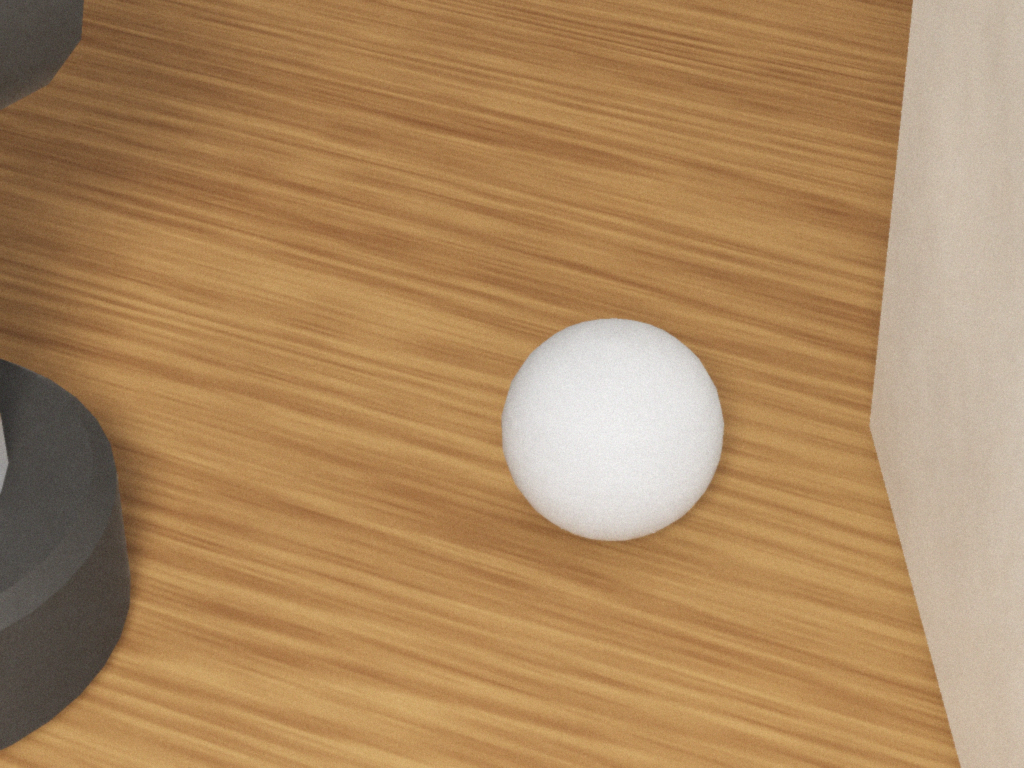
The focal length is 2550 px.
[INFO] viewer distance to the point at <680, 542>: 50.8cm
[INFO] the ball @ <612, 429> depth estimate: 48.0cm
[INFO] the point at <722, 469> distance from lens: 52.6cm
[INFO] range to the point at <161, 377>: 55.2cm
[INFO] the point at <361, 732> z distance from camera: 46.7cm
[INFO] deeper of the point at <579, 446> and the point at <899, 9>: The point at <899, 9>
